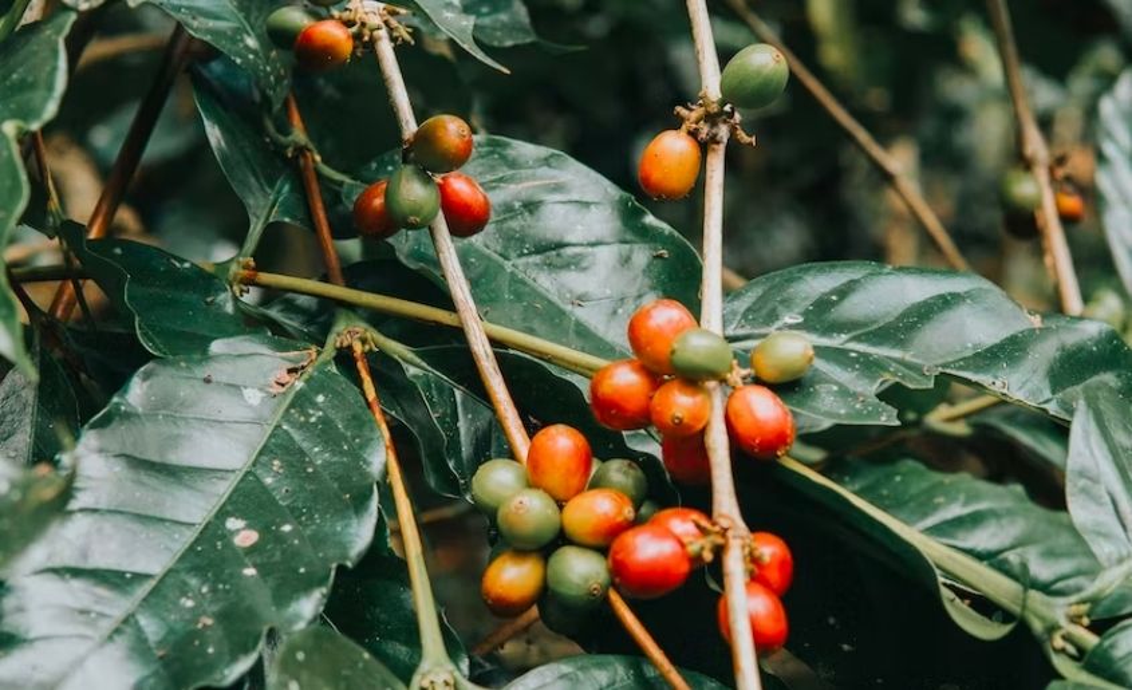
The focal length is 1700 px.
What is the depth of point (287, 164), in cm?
38.2
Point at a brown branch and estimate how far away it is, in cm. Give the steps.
Position in the image: (130, 156)
Endpoints: (58, 316), (184, 30)
Apparent size = sqrt((184 - 58)^2 + (316 - 30)^2) = 313 px
True size: about 7.5 cm
Distance = focal length * true size / apparent size = 1700 * 7.5 / 313 = 40.7 cm
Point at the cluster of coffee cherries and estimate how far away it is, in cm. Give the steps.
Position in the image: (603, 540)
Endpoints: (472, 497), (785, 588)
Apparent size = sqrt((785 - 472)^2 + (588 - 497)^2) = 326 px
True size: about 5.7 cm
Distance = focal length * true size / apparent size = 1700 * 5.7 / 326 = 29.7 cm
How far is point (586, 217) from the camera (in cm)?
35.6
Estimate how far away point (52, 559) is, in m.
0.284
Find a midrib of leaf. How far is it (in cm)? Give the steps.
Position in the image: (205, 519)
Endpoints: (68, 677), (328, 350)
Apparent size = sqrt((328 - 68)^2 + (677 - 350)^2) = 418 px
True size: about 6.9 cm
Distance = focal length * true size / apparent size = 1700 * 6.9 / 418 = 28.1 cm
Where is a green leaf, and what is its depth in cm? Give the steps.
Position in the image: (557, 249)
Endpoints: (351, 185), (697, 303)
Apparent size = sqrt((697 - 351)^2 + (303 - 185)^2) = 366 px
True size: about 7.6 cm
Distance = focal length * true size / apparent size = 1700 * 7.6 / 366 = 35.3 cm
